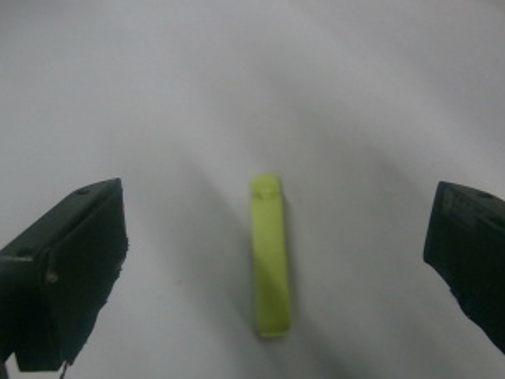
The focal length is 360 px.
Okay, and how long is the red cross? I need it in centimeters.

I don't see a red cross.

Determine the physical width of the small lime-green strip. I need it in centimeters.

1.5 cm

